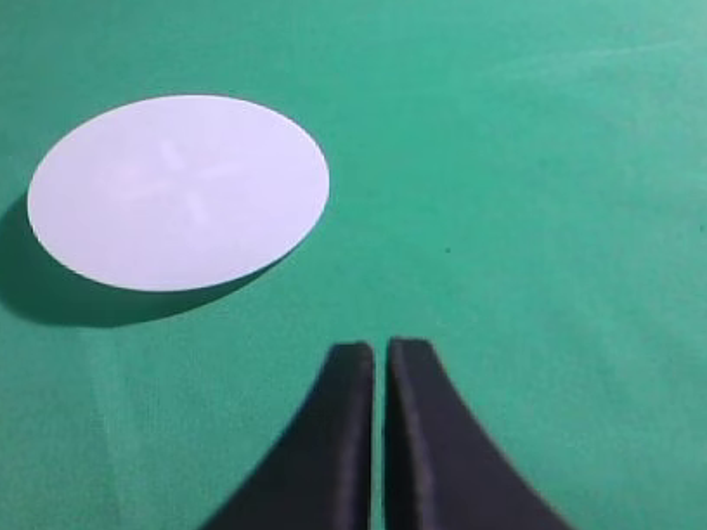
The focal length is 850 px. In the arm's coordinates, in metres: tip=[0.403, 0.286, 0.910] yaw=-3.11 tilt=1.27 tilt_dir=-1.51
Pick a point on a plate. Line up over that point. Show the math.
Plate: at (179, 191)
Spot straight below the gripper: below the image
Gap right in the image ~ -0.089 m
Gap up in the image ~ 0.191 m
Image right, in the arm's axes = (cos(yaw), sin(yaw)) = (cos(-3.11), sin(-3.11)) = (-1.000, -0.032)
Image up, in the arm's axes = (-sin(yaw), cos(yaw)) = (0.032, -1.000)
Move = gap right * image right + gap up * image up = -0.089 * (-1.000, -0.032) + 0.191 * (0.032, -1.000) = (0.095, -0.188) m
Target = tip + move = (0.403, 0.286) + (0.095, -0.188) = (0.498, 0.098) m
Distance to move = sqrt(0.095**2 + (-0.188)**2) = 0.211 m
Lined up to begin with (within 0.02 m)? 0.211 >= 0.02, so no
